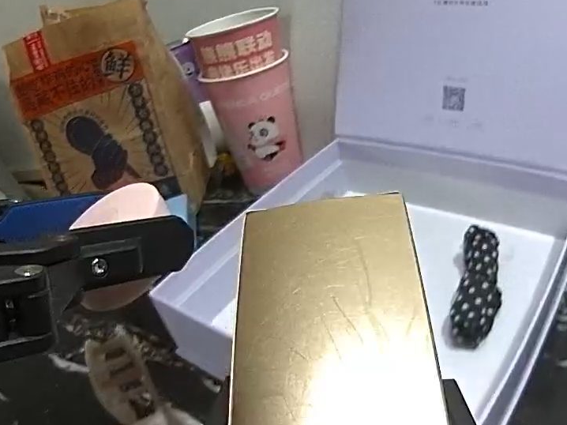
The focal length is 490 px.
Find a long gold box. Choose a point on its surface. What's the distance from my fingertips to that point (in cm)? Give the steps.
Where the fingertips would meet: pixel (346, 395), depth: about 12.9 cm
Long gold box: pixel (340, 394), depth: about 9.5 cm
Forward = object depth - fingertip depth = 9.5 - 12.9 = -3.4 cm
Right of the fingertips: about -0.1 cm
Down from the fingertips: about -1.0 cm
Total distance = sqrt(forward^2 + right^2 + down^2) = sqrt((-3.4)^2 + (-0.1)^2 + (-1.0)^2) = 3.5 cm
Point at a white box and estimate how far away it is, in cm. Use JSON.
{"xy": [524, 291], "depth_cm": 32.2}
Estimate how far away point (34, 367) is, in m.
0.349
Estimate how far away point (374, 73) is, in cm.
39.1
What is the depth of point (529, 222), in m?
0.363
